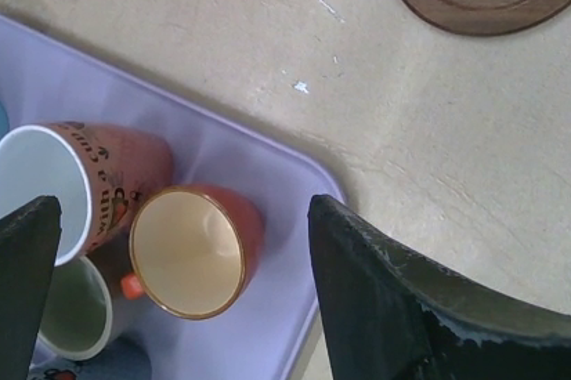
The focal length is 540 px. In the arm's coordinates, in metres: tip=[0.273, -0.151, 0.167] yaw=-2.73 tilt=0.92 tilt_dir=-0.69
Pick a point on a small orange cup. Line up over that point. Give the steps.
Small orange cup: pixel (185, 252)
Spot straight below the gripper: (340, 155)
Error right in the image ≈ -0.077 m
Error up in the image ≈ -0.056 m
Image right, in the arm's axes = (cos(yaw), sin(yaw)) = (cos(-2.73), sin(-2.73)) = (-0.916, -0.400)
Image up, in the arm's axes = (-sin(yaw), cos(yaw)) = (0.400, -0.916)
Move = error right × image right + error up × image up = -0.077 × (-0.916, -0.400) + (-0.056) × (0.400, -0.916) = (0.048, 0.082) m
New position = tip + move = (0.273, -0.151) + (0.048, 0.082) = (0.321, -0.069) m
Distance to move = √(0.048² + 0.082²) = 0.095 m
Lined up before the move (within 0.02 m)? 0.095 ≥ 0.02, so no
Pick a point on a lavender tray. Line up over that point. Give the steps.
Lavender tray: pixel (220, 145)
Spot straight below the gripper: (340, 155)
Error right in the image ≈ -0.068 m
Error up in the image ≈ 0.001 m
Image right, in the arm's axes = (cos(yaw), sin(yaw)) = (cos(-2.73), sin(-2.73)) = (-0.916, -0.400)
Image up, in the arm's axes = (-sin(yaw), cos(yaw)) = (0.400, -0.916)
Move = error right × image right + error up × image up = -0.068 × (-0.916, -0.400) + 0.001 × (0.400, -0.916) = (0.063, 0.026) m
New position = tip + move = (0.273, -0.151) + (0.063, 0.026) = (0.336, -0.125) m
Distance to move = √(0.063² + 0.026²) = 0.068 m
Lined up before the move (within 0.02 m)? 0.068 ≥ 0.02, so no
